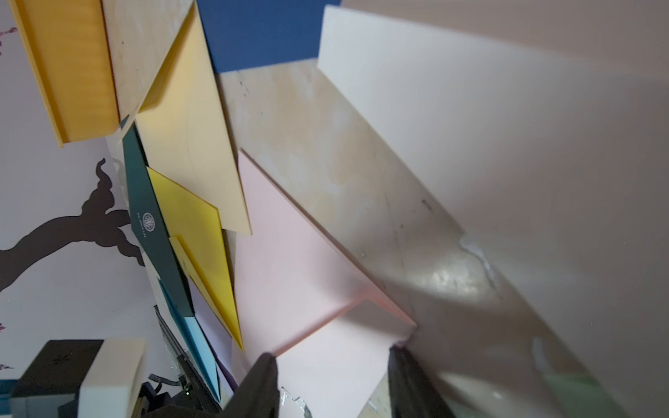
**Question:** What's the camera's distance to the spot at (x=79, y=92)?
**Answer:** 31.2 cm

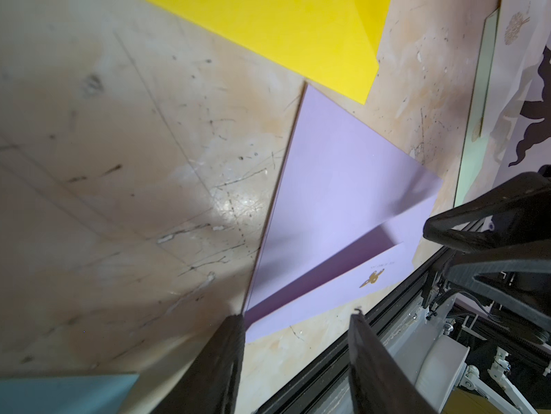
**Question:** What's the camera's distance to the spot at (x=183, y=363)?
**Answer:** 9.4 cm

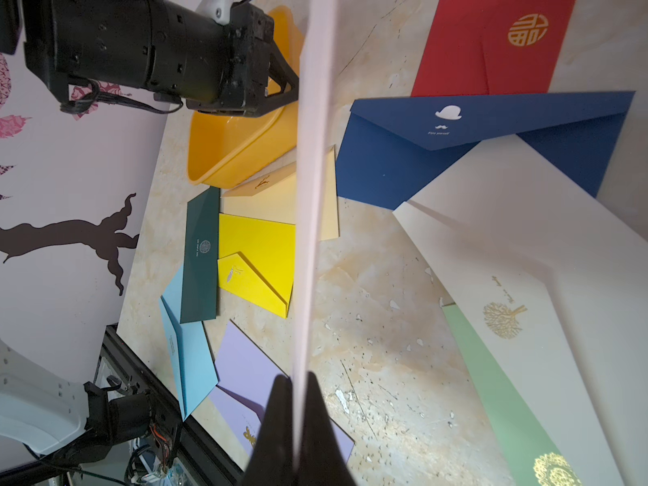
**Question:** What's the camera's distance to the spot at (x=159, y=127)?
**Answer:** 68.8 cm

